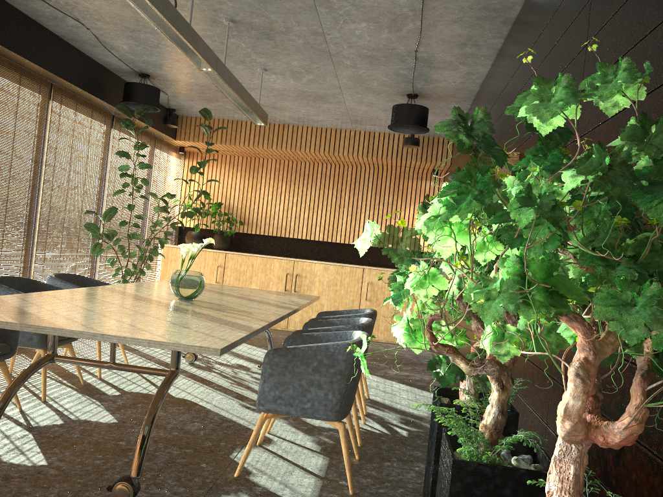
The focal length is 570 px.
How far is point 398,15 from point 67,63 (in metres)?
3.93

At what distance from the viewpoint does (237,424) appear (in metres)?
4.61

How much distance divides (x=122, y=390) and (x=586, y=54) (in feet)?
15.1

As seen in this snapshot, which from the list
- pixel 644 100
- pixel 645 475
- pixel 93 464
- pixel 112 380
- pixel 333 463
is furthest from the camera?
pixel 112 380

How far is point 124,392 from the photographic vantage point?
17.0ft

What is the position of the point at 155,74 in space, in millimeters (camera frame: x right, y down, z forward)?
(-2260, -2243, 7381)

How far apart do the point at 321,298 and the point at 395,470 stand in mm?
6081

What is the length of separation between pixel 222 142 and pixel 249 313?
232 inches

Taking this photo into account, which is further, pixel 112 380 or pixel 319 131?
pixel 319 131

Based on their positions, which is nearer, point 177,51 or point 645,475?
point 645,475

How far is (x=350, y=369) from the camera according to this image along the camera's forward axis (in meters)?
3.55

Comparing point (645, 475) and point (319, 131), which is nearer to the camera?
point (645, 475)

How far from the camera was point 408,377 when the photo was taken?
23.5 ft

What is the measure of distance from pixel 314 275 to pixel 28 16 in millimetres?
5792

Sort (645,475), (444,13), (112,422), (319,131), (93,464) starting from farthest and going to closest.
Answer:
1. (319,131)
2. (444,13)
3. (112,422)
4. (93,464)
5. (645,475)

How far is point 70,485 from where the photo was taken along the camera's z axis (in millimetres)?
3228

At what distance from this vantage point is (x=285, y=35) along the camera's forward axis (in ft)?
18.2

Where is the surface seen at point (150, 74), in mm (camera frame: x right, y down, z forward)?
(-2335, -2251, 7407)

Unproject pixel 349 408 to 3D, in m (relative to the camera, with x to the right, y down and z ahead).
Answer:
(0.11, 1.02, 3.65)

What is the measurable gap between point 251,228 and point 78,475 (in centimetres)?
760

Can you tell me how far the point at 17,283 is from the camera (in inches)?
204

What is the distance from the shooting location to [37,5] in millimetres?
5451

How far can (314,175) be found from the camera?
1066 centimetres
